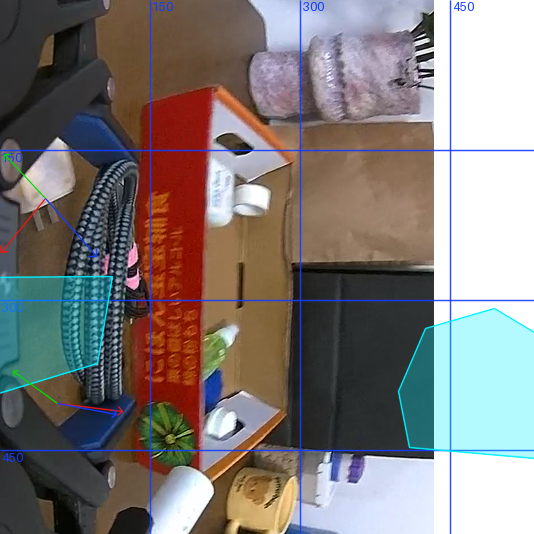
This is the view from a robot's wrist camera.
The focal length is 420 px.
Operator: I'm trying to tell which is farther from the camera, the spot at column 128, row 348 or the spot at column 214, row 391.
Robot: the spot at column 214, row 391
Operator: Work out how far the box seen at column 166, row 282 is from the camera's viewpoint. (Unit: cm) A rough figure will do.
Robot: approx. 33 cm
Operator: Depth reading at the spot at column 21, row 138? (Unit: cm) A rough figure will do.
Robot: approx. 6 cm
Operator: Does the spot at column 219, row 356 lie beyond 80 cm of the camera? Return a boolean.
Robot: false
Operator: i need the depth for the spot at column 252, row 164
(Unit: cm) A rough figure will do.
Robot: approx. 50 cm
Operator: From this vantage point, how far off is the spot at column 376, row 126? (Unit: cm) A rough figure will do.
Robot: approx. 56 cm
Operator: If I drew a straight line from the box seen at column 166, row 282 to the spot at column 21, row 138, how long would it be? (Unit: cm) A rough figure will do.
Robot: approx. 27 cm
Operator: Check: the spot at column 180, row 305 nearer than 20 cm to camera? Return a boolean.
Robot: false
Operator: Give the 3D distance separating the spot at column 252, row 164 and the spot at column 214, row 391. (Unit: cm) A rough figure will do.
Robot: approx. 27 cm
